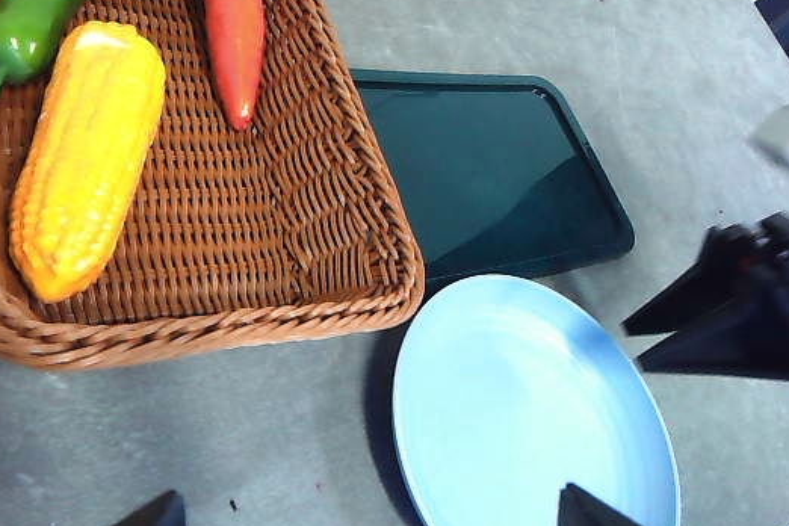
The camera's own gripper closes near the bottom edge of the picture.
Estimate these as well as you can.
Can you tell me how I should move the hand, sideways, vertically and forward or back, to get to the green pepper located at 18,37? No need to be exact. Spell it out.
Left by one hundred fifty-seven millimetres, up by ninety millimetres, forward by two hundred twenty-four millimetres
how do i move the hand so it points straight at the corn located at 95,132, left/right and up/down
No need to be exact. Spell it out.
Left by one hundred fifteen millimetres, up by fifty-two millimetres
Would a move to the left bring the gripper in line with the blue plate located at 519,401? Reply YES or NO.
NO
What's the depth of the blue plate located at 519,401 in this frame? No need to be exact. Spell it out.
Four hundred thirteen millimetres
